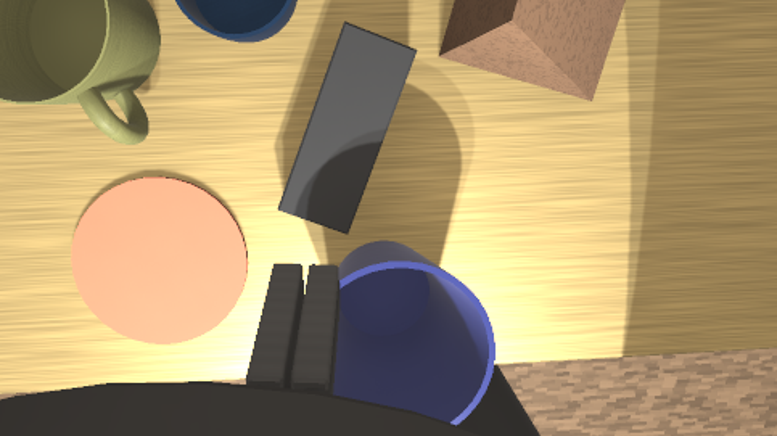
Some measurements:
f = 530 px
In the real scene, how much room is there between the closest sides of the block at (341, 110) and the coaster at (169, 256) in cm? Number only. 3.0
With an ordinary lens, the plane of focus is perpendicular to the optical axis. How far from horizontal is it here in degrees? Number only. 13
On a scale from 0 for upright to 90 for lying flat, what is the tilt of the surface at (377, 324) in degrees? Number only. 90
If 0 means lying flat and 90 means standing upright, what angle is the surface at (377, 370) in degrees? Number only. 81
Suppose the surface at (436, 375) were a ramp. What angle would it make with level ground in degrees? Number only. 81
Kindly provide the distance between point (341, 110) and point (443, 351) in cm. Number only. 13.6
